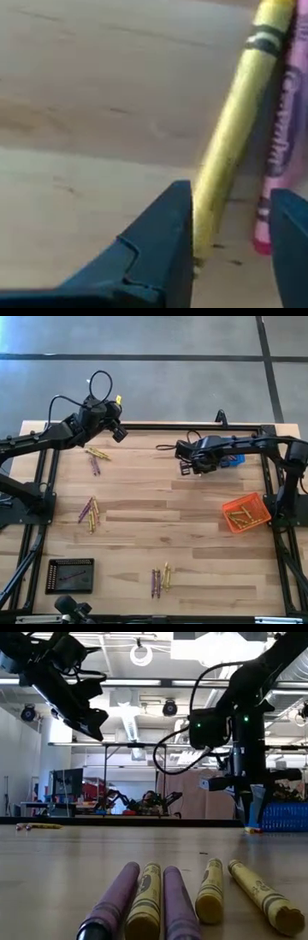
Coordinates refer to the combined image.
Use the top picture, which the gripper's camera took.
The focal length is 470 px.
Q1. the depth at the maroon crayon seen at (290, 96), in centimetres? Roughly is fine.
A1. ~12 cm

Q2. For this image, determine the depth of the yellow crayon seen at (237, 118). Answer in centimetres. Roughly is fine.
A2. ~12 cm

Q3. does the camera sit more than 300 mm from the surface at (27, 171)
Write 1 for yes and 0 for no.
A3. 0

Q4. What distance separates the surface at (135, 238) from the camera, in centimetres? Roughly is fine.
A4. ~8 cm

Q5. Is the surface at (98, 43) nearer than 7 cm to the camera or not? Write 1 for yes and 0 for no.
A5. 0

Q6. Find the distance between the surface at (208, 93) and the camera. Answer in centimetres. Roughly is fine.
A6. ~12 cm

